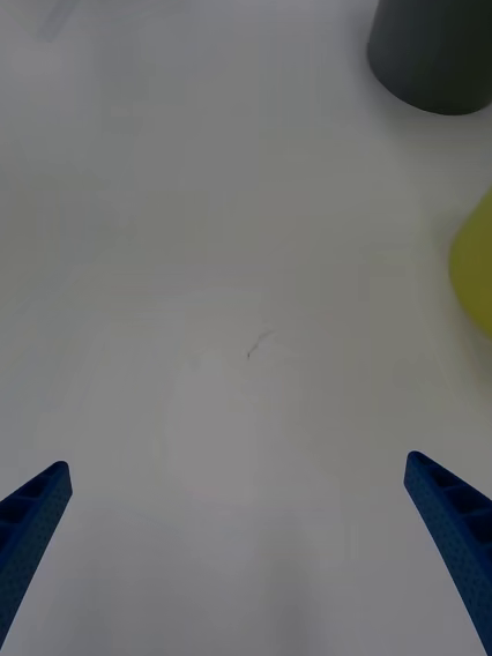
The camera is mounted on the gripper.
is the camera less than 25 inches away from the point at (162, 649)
yes

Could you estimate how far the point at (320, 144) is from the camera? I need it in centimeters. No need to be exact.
roughly 46 centimeters

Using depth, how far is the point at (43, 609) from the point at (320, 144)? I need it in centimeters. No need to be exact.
roughly 45 centimeters

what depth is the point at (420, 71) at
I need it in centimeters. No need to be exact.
roughly 46 centimeters

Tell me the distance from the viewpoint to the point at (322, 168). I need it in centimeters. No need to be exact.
roughly 45 centimeters

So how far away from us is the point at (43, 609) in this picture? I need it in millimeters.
roughly 266 millimeters

